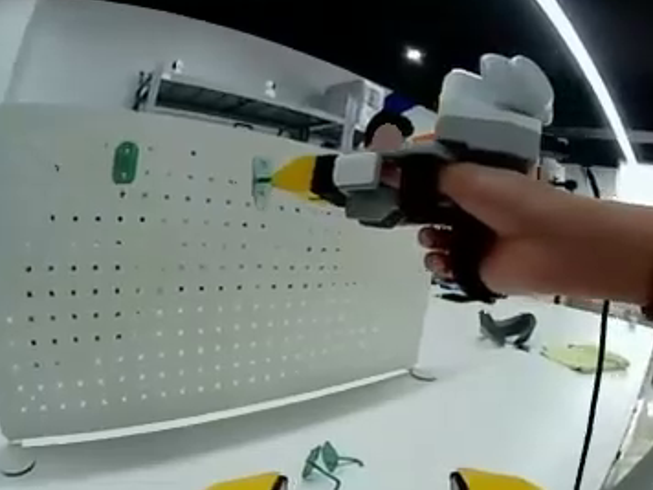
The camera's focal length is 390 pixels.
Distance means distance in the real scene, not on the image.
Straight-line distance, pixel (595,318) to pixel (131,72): 3.26 metres.
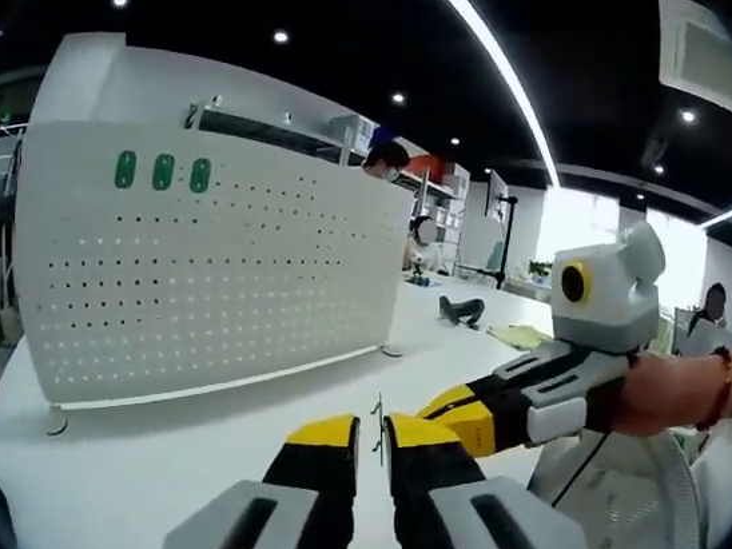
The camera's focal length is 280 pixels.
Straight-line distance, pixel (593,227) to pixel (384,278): 5.75 metres.
